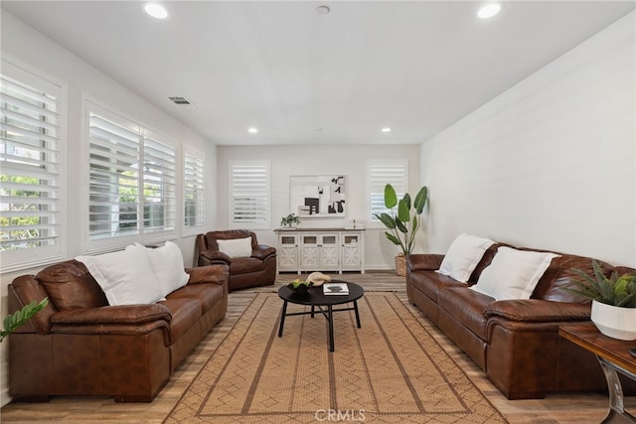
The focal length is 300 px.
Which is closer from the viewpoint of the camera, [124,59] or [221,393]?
[221,393]

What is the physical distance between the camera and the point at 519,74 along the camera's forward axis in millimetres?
3057

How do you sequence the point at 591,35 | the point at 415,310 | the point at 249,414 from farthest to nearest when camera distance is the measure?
the point at 415,310 > the point at 591,35 > the point at 249,414

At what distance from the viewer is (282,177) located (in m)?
6.38

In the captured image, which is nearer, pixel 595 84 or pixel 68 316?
pixel 68 316

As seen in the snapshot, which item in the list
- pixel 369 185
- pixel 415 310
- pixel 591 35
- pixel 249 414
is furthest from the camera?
pixel 369 185

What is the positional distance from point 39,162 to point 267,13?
6.71 ft

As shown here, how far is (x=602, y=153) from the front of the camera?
7.73ft

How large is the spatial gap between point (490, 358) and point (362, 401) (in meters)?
0.99

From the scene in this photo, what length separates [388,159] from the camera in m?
6.37

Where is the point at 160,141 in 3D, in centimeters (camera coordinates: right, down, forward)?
(-212, -95, 408)

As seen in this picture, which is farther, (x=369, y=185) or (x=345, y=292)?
(x=369, y=185)

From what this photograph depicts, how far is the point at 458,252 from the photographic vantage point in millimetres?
3525

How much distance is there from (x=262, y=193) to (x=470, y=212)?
393 cm

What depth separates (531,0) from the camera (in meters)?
1.97

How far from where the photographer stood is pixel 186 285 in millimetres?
3279

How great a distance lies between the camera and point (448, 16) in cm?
213

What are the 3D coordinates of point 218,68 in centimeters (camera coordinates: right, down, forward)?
(-95, -137, 289)

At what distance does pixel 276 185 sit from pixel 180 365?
429cm

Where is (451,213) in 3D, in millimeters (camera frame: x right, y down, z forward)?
(2164, 32, 4914)

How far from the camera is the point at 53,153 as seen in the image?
2445 mm

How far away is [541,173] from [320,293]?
2488 mm

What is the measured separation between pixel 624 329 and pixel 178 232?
4833mm
